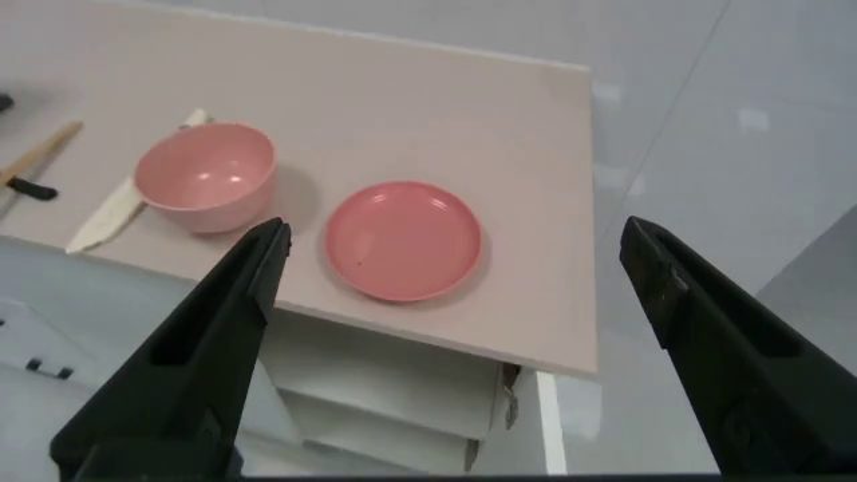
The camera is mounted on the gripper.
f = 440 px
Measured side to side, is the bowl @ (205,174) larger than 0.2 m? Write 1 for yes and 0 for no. 0
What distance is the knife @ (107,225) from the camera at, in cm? 49.2
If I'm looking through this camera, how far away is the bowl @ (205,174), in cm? 52.8
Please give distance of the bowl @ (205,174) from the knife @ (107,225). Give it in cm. 11.8
